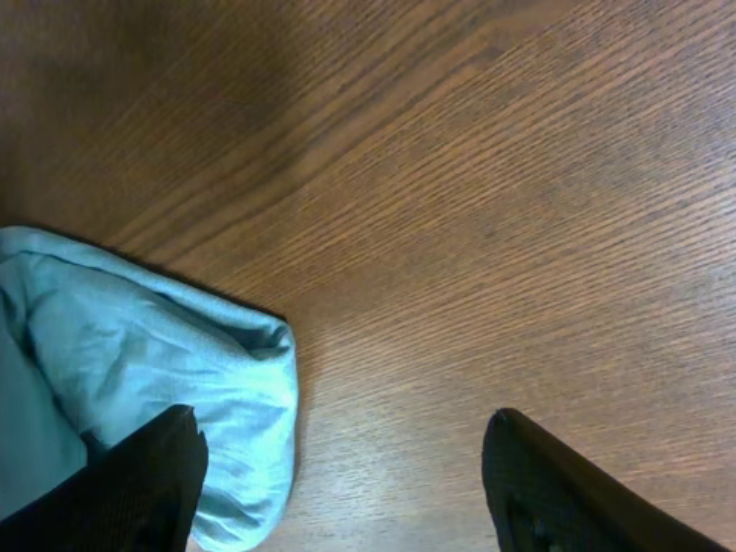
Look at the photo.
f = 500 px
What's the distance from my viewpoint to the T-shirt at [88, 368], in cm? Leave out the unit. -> 27.6
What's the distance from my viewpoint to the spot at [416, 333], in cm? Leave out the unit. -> 22.1
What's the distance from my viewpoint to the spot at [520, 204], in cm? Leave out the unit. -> 18.3
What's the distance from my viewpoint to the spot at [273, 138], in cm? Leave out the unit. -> 20.1
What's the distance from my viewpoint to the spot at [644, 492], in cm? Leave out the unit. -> 22.3
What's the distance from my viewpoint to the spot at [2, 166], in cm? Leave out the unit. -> 25.3
